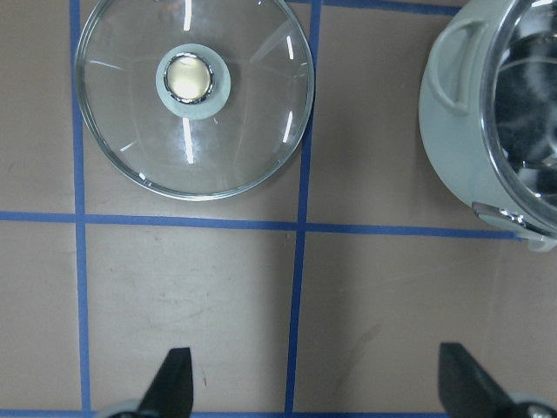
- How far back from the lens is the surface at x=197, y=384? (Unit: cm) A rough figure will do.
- 48 centimeters
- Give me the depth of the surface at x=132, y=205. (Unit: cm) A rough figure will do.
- 44 centimeters
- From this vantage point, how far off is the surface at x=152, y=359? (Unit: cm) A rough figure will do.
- 47 centimeters
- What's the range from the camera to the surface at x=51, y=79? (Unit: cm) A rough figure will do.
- 41 centimeters
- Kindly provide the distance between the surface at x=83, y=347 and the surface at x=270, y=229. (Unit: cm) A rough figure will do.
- 25 centimeters
